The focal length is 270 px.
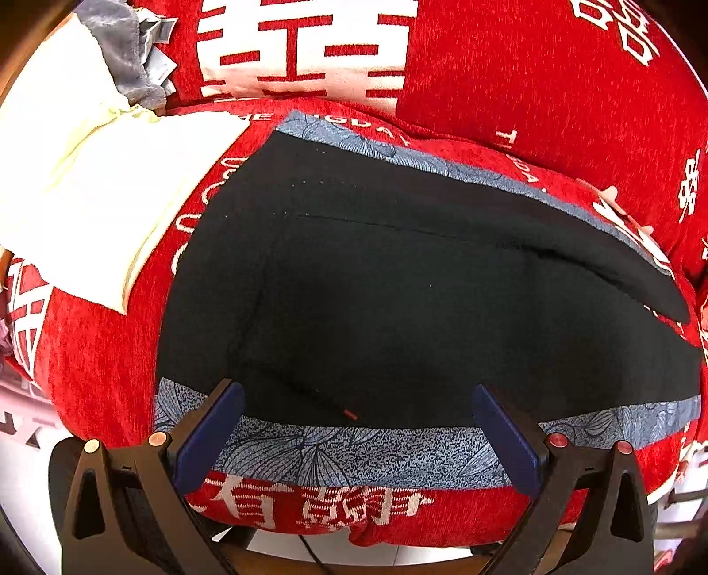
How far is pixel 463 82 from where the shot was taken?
11.16 inches

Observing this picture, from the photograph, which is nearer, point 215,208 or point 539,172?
point 215,208

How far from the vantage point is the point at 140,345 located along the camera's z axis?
0.153m

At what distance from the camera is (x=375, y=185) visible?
20.4 cm

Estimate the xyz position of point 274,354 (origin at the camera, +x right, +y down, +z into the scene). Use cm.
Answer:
(-4.9, 3.1, 15.6)

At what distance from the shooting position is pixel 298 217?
7.41 inches

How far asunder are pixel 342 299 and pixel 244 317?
63 millimetres

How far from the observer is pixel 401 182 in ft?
0.730

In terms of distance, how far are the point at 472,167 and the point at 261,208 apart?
0.255 metres

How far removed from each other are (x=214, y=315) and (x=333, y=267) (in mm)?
84

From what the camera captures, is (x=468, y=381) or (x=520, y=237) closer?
(x=468, y=381)

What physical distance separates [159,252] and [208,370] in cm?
11.2

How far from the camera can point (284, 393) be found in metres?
0.151

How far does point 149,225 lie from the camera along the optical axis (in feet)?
0.600

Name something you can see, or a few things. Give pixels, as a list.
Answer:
- blue-grey patterned band (354,447)
- folded cream cloth (89,190)
- red seat cushion (102,363)
- grey garment (128,67)

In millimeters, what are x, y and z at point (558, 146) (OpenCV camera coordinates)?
(335, -258, 304)

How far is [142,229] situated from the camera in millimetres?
179

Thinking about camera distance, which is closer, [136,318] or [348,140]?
[136,318]
